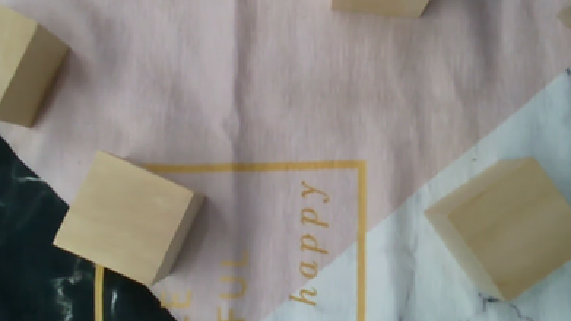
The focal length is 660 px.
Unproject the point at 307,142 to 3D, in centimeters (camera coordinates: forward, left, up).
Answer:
(43.1, -1.4, 1.2)

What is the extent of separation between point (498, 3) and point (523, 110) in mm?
72

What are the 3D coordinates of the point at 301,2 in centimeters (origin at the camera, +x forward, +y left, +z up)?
(43.7, -1.1, 10.5)

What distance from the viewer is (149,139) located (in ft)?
1.412

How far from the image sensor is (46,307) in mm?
422

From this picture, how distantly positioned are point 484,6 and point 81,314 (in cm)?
32.9

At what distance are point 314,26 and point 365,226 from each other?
0.446 ft

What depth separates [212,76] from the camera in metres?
0.433

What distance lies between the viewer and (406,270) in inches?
16.74

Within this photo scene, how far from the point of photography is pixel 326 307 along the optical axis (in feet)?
1.390

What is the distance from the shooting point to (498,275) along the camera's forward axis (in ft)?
1.212

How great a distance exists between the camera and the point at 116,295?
0.422m

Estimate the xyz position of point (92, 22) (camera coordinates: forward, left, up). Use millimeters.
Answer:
(435, 127, 91)

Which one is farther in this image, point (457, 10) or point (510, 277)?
point (457, 10)

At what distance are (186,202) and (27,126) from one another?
0.128m

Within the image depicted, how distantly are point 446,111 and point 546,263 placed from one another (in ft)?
0.381

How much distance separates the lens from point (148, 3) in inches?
17.18

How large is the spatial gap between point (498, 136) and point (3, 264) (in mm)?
330

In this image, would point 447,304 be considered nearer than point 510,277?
No

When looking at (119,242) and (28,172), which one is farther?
(28,172)

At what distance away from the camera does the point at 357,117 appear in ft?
1.416
